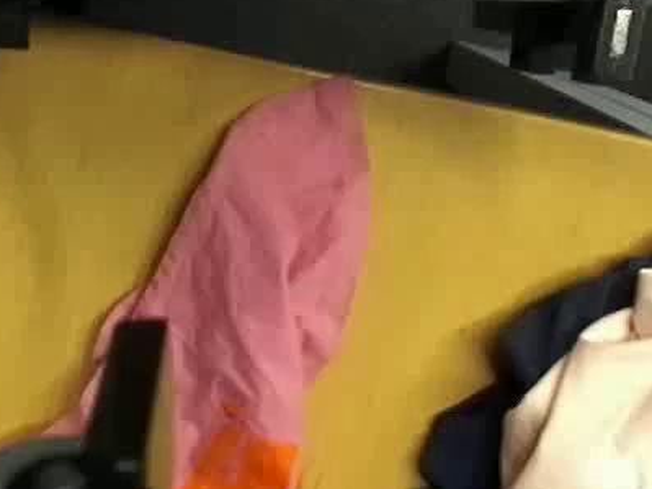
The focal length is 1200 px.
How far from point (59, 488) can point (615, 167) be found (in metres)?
0.628

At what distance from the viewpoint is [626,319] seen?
682mm

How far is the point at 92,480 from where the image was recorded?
0.115 m

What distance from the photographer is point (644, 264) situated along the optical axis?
2.323 feet

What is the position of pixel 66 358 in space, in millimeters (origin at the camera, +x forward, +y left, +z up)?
(711, 155, -68)

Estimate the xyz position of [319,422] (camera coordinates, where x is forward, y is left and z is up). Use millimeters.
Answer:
(729, 4, -108)

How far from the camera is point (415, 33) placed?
1328 millimetres

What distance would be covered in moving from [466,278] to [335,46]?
65.3 centimetres

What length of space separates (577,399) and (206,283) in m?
0.217

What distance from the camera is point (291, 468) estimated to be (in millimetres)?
698

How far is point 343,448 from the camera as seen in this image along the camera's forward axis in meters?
0.734

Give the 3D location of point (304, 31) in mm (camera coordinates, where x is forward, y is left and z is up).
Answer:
(1308, 24, 232)

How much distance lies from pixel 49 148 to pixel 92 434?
1.886 feet

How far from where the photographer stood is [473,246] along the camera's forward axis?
711mm

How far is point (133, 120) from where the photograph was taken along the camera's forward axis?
68.2 cm

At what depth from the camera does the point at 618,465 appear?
668mm

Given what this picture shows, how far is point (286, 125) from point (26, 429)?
0.242 meters

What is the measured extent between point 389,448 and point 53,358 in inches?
8.31
